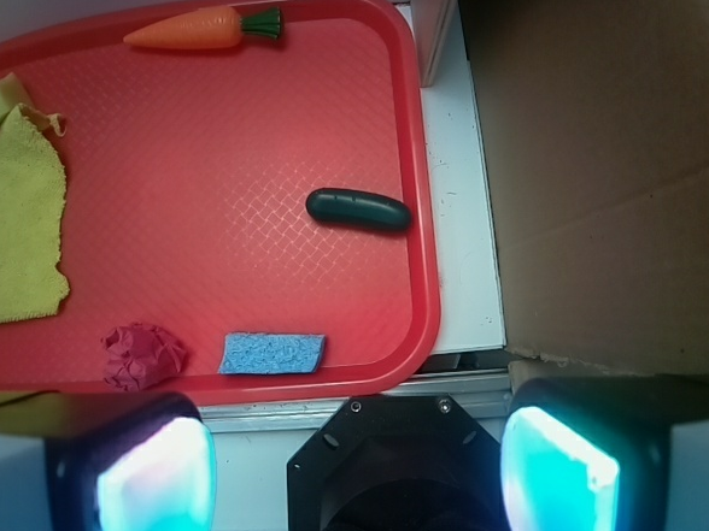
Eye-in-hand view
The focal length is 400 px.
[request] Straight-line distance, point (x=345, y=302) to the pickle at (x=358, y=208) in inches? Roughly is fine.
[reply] 3 inches
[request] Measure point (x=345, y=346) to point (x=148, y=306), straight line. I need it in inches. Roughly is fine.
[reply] 6 inches
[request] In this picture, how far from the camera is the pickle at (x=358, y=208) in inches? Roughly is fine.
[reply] 11 inches
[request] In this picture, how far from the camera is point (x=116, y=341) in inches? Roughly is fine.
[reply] 10 inches
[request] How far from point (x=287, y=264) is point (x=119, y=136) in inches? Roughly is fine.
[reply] 7 inches
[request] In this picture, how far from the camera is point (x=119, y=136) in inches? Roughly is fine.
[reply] 12 inches
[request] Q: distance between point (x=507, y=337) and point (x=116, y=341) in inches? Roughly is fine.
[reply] 11 inches
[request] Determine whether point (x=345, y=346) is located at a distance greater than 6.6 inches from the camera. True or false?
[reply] true
